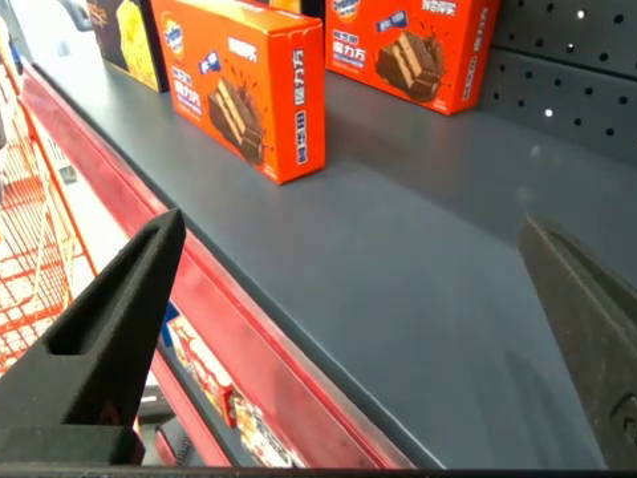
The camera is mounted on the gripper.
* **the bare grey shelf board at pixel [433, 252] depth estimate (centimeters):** 26.9
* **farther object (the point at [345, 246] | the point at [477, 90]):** point at [477, 90]
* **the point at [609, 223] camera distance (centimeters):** 28.6
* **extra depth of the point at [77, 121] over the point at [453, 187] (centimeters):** 10.1
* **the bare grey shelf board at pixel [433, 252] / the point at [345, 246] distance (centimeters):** 5.4
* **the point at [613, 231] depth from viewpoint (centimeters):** 27.9
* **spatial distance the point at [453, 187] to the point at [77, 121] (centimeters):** 35.3
